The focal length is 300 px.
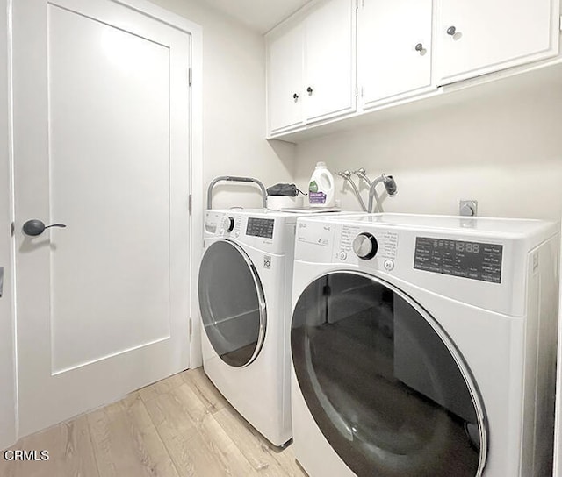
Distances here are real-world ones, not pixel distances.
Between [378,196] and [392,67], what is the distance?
0.71 m

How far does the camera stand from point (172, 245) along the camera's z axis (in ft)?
5.82

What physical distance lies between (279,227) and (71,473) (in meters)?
1.26

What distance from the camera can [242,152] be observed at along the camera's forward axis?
6.74ft

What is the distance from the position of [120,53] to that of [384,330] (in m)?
1.77

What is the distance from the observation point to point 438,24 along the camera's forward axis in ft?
4.01

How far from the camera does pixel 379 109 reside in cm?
147

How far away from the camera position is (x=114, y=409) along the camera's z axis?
59.9 inches

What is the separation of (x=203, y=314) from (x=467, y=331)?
1330mm

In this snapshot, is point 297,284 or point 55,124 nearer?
point 297,284

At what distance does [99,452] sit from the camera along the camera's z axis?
4.15 ft

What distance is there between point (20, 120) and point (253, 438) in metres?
1.72

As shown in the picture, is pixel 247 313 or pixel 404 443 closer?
pixel 404 443

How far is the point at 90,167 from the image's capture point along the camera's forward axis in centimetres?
146

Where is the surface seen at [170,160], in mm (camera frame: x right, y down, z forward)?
(-642, -458, 1732)

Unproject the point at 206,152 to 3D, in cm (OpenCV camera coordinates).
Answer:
(-47, -55, 188)

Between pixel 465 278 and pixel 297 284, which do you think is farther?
pixel 297 284

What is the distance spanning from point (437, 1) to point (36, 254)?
2.03m

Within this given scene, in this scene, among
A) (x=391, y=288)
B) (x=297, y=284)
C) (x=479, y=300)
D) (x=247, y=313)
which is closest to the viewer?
(x=479, y=300)

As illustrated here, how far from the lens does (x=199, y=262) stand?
6.14 feet

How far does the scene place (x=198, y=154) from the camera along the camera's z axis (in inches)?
72.0

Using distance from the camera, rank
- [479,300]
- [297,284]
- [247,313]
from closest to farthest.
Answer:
[479,300]
[297,284]
[247,313]

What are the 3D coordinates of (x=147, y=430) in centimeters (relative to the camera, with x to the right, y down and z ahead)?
(-62, 90, 139)
